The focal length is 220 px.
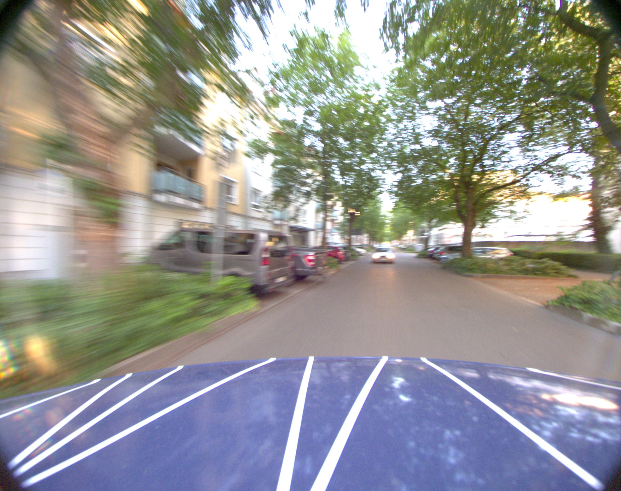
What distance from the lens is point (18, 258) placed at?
594 centimetres

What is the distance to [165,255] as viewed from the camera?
640 centimetres

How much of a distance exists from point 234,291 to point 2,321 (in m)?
3.13

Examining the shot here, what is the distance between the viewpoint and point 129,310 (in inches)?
132

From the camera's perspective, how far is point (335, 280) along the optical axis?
10659 millimetres

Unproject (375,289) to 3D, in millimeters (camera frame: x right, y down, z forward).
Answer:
(2435, 1557, 8299)

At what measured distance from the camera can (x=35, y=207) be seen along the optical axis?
6.20 m

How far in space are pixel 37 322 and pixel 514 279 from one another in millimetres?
14862

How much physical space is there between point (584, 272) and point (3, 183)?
24555 mm

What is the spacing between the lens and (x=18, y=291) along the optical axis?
377 centimetres

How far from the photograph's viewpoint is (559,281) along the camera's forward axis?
9857mm

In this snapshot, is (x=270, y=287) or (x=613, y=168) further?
(x=613, y=168)

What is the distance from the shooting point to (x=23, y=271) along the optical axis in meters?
6.01

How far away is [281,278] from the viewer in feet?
21.0

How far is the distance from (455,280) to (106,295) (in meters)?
12.4

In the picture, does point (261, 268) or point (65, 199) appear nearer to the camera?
point (65, 199)

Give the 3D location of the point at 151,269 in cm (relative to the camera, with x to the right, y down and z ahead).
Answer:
(-282, 38, 385)

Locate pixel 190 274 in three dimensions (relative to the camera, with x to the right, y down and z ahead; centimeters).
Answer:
(-339, 76, 612)

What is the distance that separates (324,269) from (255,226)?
30.4ft

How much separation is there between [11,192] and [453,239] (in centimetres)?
4782

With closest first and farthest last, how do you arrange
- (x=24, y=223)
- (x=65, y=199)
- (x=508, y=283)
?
(x=65, y=199), (x=24, y=223), (x=508, y=283)

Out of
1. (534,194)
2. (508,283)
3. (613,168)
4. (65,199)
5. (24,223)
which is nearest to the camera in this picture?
(65,199)

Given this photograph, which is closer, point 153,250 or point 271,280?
point 271,280
